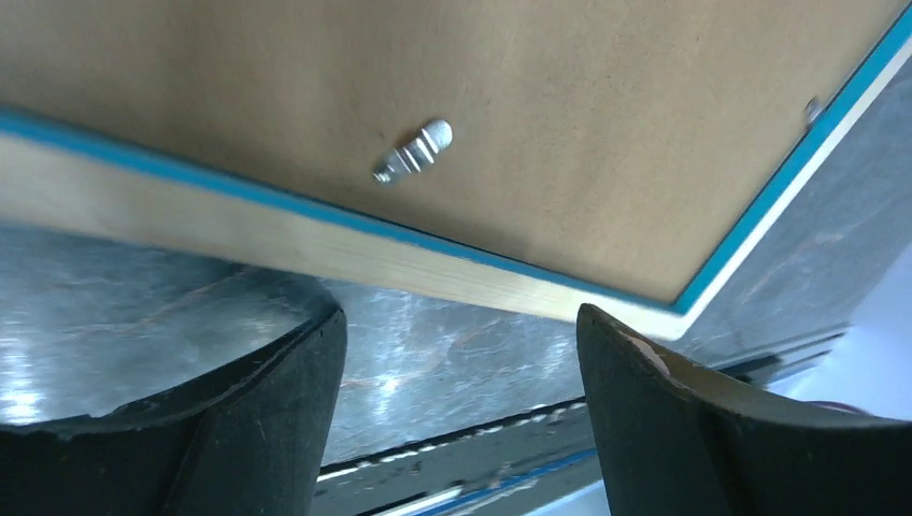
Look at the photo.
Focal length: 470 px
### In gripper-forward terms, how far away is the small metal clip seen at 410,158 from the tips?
About 2.3 centimeters

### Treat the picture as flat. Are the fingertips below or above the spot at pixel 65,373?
Above

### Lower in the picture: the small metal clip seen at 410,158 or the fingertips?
The fingertips

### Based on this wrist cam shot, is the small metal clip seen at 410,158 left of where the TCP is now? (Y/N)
Y

